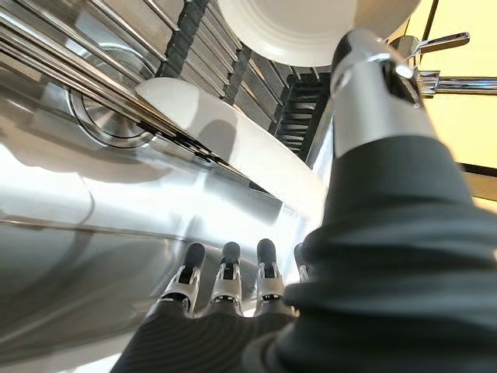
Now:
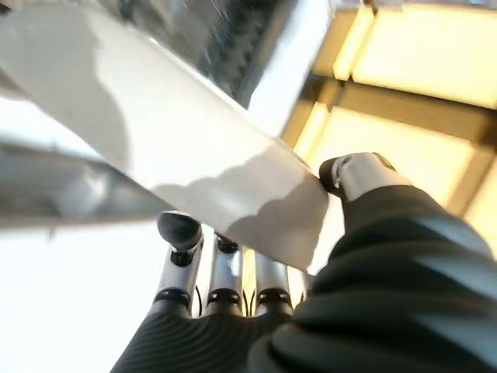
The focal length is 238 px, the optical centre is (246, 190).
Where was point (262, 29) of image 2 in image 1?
[310, 132]
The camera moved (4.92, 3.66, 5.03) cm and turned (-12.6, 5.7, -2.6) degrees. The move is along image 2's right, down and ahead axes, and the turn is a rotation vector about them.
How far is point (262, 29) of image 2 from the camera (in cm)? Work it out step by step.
In image 1: (310, 132)
Lens distortion: small
Corrected for the turn = (310, 132) rotated by (12.6, -5.7, 2.6) degrees = (293, 77)
Parallax in y = 77 - 29 = 48 px
Pixels from centre = 77 - 190 = -113 px
Depth = (focal length * move down - pixels from centre * move ahead) / parallax = (238 * 3.66 - (-113) * 5.03) / 48 = (871.08 - (-568.39)) / 48 = 1439.47 / 48 = 30.0 cm
